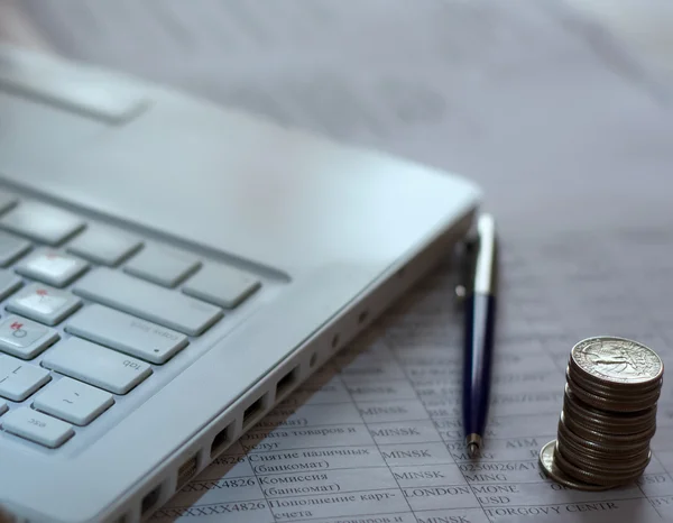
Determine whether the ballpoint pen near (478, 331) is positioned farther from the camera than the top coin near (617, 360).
yes

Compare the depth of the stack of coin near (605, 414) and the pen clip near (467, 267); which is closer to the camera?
stack of coin

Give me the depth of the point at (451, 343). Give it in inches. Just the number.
18.8

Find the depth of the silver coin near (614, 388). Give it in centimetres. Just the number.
39.1

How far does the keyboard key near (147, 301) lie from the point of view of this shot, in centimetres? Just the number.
43.8

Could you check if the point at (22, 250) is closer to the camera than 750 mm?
yes

